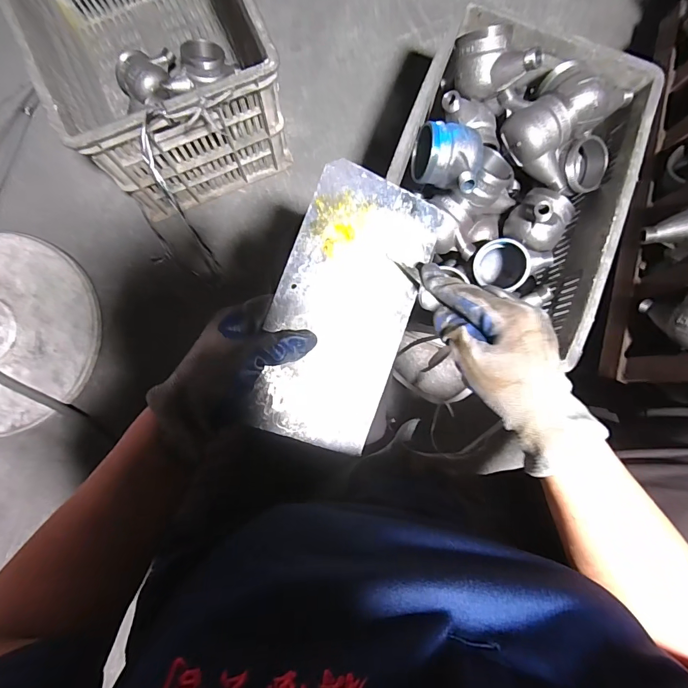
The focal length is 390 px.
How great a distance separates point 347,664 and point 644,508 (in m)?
0.243

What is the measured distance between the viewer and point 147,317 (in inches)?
29.46

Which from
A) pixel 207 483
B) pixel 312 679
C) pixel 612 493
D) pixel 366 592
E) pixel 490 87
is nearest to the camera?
pixel 312 679

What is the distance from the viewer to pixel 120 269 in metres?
0.754

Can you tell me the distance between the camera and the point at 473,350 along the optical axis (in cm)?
28.5

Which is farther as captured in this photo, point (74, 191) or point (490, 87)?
point (74, 191)

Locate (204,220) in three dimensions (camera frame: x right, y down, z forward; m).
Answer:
(-0.279, -0.246, 0.771)

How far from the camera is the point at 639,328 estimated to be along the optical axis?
25.00 inches

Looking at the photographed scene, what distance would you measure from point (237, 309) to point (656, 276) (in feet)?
2.228

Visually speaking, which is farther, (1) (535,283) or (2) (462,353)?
(1) (535,283)

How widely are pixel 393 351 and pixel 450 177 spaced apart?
1.024ft

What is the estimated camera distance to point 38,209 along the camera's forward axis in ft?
2.509

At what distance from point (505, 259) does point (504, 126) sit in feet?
0.639

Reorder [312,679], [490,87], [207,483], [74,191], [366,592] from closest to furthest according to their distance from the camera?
[312,679], [366,592], [207,483], [490,87], [74,191]

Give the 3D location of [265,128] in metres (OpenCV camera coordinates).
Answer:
(-0.132, -0.364, 0.653)

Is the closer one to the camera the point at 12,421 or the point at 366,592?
the point at 366,592

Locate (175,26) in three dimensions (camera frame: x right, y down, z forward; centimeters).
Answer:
(-34.9, -65.9, 80.3)

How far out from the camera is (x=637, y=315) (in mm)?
631

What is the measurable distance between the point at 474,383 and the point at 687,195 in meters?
0.602

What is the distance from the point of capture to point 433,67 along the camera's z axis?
539 mm

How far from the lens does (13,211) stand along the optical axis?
76.1 cm

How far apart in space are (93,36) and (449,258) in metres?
0.822

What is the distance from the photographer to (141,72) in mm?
702
